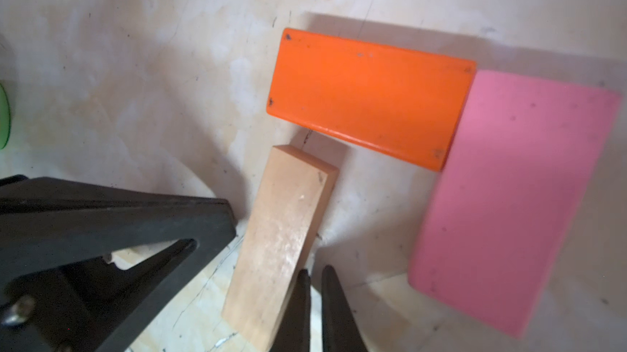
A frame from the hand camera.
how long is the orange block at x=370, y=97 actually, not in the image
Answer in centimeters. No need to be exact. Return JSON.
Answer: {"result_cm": 6}
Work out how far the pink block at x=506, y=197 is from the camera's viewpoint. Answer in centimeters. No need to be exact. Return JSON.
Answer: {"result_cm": 6}
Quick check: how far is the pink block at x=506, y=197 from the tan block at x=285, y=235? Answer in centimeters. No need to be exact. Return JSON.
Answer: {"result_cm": 7}
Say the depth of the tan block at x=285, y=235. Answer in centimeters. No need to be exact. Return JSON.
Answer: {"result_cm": 9}
